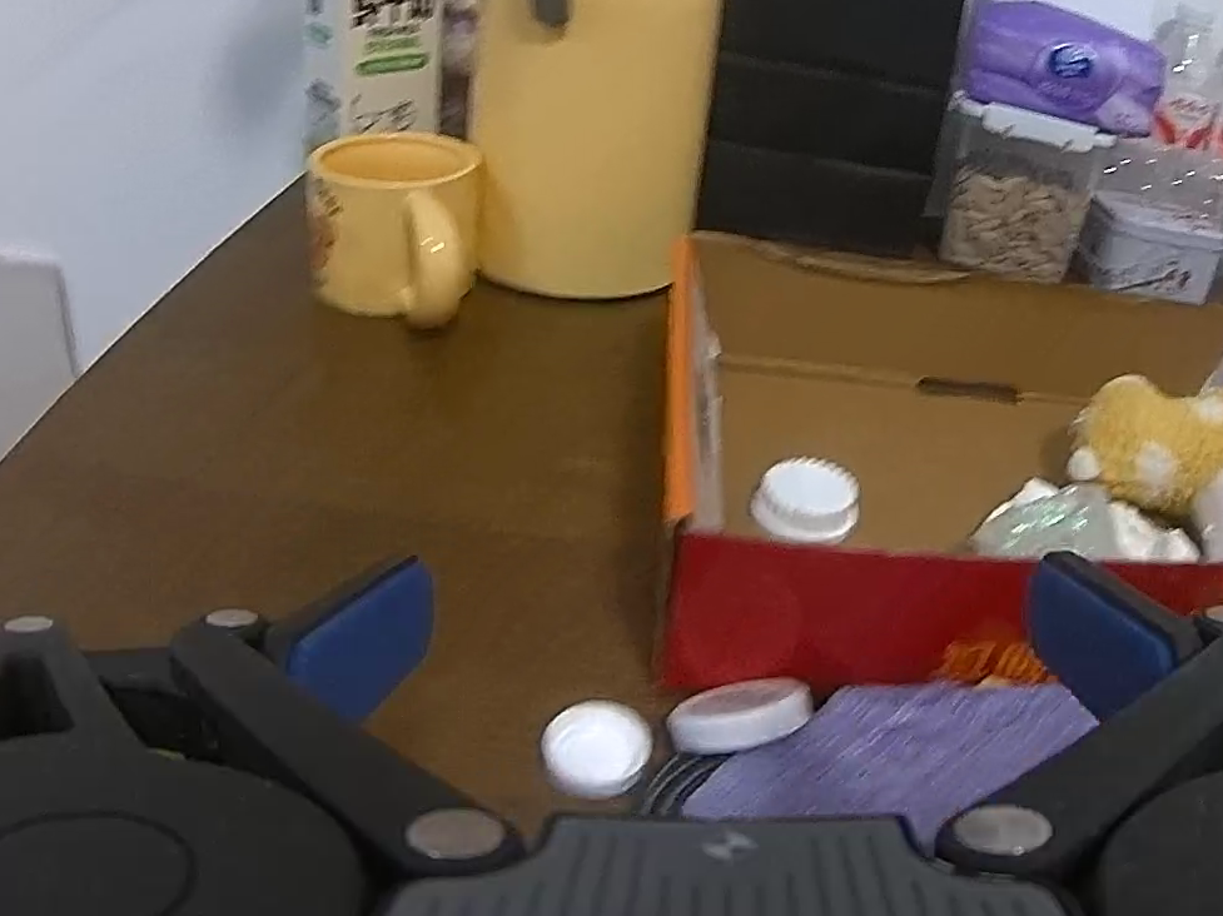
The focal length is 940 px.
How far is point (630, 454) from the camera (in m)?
0.401
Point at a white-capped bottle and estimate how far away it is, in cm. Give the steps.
Location: (805, 494)
Endpoints: (754, 493), (859, 508)
Span in pixels = sqrt((859 - 754)^2 + (508 - 493)^2) = 106 px
Actual span: about 4.2 cm
Depth = focal length * actual span / span in pixels = 940 * 4.2 / 106 = 37.2 cm
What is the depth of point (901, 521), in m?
0.388
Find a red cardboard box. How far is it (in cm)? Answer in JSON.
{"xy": [864, 601], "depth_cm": 26.4}
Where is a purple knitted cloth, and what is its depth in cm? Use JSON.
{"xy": [890, 757], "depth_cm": 23.1}
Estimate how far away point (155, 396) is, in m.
0.381
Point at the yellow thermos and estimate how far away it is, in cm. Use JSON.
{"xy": [600, 58], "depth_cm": 46.8}
